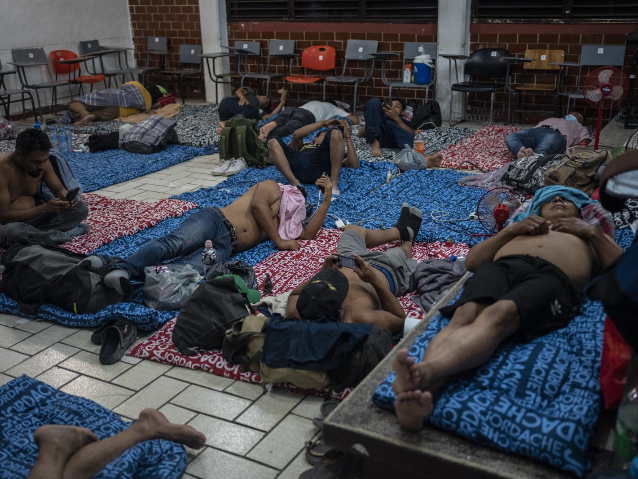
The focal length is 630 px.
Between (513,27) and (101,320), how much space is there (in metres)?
7.43

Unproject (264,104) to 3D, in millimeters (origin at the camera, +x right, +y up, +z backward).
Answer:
(-810, 2002, -9385)

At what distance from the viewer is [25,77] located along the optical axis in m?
10.00

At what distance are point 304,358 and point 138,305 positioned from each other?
53.0 inches

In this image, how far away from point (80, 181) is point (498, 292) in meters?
5.24

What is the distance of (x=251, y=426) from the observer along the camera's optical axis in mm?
2861

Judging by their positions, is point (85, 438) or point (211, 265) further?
point (211, 265)

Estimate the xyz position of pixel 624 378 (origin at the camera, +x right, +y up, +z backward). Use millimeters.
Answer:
(1089, -495, -2270)

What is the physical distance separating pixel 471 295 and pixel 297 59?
28.7 feet

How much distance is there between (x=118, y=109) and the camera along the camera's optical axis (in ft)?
31.7

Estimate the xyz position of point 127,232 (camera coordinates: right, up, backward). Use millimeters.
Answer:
(-1552, 60, -5129)

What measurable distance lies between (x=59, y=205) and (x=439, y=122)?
18.0 ft

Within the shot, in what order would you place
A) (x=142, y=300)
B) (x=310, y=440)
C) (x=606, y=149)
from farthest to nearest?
1. (x=606, y=149)
2. (x=142, y=300)
3. (x=310, y=440)

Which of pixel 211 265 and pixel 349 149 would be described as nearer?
pixel 211 265

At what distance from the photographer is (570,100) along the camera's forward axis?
8862mm

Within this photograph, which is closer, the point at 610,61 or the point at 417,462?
the point at 417,462

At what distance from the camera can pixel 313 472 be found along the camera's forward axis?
2.51 metres

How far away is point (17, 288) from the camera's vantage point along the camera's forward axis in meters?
3.93

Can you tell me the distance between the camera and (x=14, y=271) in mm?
3947

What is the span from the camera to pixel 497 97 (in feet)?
30.8

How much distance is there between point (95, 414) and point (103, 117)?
24.7 ft

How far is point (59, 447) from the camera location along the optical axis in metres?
2.34

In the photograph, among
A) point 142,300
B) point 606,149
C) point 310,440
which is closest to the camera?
point 310,440
